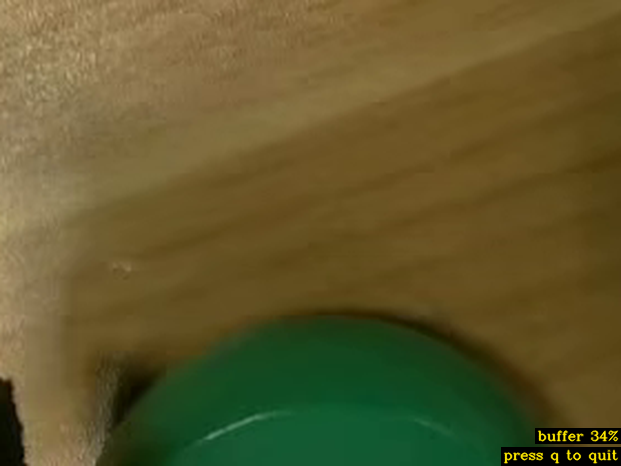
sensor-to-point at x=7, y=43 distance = 10 centimeters
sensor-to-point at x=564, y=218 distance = 10 centimeters
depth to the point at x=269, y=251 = 11 centimeters
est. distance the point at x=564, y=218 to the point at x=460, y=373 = 2 centimeters
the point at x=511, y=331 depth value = 11 centimeters
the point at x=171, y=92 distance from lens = 10 centimeters
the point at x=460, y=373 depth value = 10 centimeters
